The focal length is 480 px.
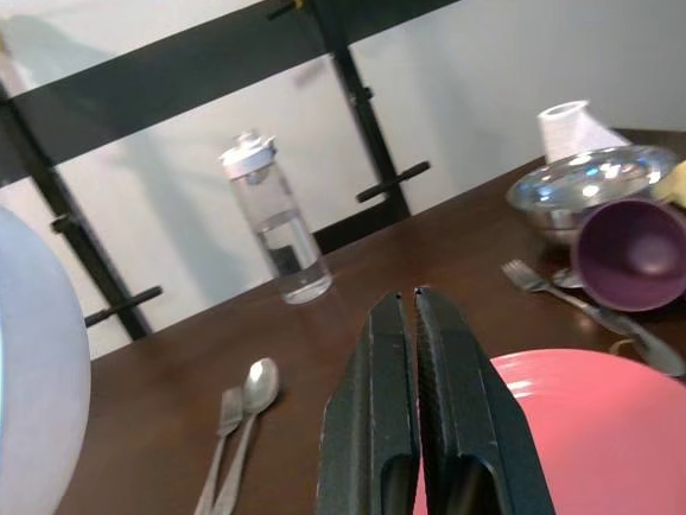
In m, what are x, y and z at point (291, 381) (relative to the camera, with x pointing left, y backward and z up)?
(0.052, -0.493, -0.125)

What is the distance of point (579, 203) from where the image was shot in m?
0.528

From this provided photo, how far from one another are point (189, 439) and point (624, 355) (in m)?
0.386

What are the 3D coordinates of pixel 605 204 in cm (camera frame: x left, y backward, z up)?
(-22.2, -39.9, 4.5)

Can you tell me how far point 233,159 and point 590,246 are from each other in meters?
0.414

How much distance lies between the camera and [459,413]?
7.0 centimetres

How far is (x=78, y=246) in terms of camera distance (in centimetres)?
122.1

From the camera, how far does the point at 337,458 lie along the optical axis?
6.8 cm

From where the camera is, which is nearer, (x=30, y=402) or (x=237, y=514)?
(x=30, y=402)

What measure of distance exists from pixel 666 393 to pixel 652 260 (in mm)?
149

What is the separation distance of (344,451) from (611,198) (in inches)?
21.12

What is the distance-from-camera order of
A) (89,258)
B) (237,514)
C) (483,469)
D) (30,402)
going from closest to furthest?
(483,469), (30,402), (237,514), (89,258)

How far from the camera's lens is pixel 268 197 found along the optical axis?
2.019 ft

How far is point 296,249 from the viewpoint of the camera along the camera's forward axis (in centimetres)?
63.7

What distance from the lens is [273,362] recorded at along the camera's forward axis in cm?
50.9

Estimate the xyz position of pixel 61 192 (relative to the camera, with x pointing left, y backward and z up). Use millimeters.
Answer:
(702, -1211, 163)

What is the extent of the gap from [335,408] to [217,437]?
0.420 m

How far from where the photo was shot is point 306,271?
2.126 feet

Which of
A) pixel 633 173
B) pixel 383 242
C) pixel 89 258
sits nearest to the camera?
pixel 633 173

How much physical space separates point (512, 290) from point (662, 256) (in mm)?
138

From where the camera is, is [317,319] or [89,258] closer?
[317,319]

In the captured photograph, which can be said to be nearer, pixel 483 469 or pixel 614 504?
pixel 483 469

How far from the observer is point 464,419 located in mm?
70
